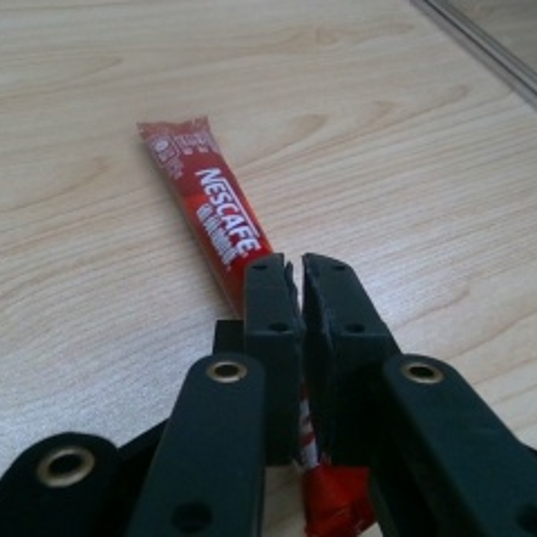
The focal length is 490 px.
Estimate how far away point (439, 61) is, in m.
0.245
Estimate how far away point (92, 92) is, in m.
0.192
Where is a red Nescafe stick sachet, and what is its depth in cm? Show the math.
Location: (213, 218)
Edges: (189, 219), (240, 192)
Span in pixels = sqrt((240 - 189)^2 + (219 - 192)^2) = 58 px
Physical span: about 1.7 cm
Distance from the camera = focal length * physical span / span in pixels = 490 * 1.7 / 58 = 14.4 cm
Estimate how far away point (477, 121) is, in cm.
21.6
